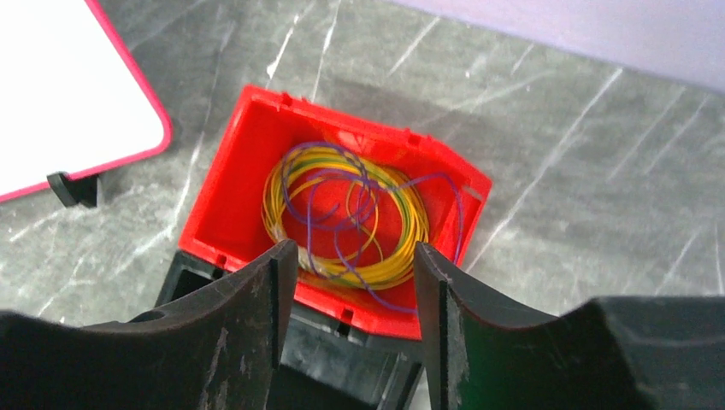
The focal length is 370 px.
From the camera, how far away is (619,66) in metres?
0.286

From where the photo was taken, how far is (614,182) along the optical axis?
27.7 centimetres

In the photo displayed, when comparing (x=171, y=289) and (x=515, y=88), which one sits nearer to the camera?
(x=171, y=289)

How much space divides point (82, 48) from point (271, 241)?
19.3 centimetres

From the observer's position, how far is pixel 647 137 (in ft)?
0.907

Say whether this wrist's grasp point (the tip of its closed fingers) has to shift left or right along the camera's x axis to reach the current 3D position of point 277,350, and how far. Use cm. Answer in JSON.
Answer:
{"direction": "left", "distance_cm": 2.3}

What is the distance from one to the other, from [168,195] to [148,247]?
0.051 m

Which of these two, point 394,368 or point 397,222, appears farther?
point 397,222

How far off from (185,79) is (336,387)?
0.309 meters

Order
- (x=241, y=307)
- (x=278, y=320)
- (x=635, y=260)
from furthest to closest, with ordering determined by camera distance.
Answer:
(x=635, y=260), (x=278, y=320), (x=241, y=307)

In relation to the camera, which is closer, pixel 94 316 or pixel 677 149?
pixel 677 149

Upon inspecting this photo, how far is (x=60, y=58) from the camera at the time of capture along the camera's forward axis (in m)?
0.261

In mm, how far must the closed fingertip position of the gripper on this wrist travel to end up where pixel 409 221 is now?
141

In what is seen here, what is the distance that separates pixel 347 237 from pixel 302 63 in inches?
6.35

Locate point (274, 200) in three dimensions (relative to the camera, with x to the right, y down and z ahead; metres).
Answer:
(-0.076, -0.002, 0.300)

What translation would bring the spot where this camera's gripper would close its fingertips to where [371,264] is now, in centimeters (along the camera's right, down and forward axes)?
(0.8, 3.0, 14.7)

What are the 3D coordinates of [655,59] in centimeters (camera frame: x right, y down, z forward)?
(21.3, -10.7, 27.3)

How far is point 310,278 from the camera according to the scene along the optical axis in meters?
0.275

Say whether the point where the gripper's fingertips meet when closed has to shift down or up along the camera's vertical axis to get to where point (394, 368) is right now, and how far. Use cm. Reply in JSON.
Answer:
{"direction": "down", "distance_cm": 9.1}

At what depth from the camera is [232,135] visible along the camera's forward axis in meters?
0.248

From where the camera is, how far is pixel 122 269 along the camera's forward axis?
1.112 ft

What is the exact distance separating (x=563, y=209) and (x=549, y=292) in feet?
0.208

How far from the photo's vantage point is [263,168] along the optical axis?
0.292 m

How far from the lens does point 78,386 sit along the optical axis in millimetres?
42

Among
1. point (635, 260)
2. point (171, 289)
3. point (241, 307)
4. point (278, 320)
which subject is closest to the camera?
point (241, 307)

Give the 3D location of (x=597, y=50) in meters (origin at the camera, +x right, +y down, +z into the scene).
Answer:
(0.177, -0.118, 0.284)

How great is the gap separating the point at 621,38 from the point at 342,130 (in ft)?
0.709
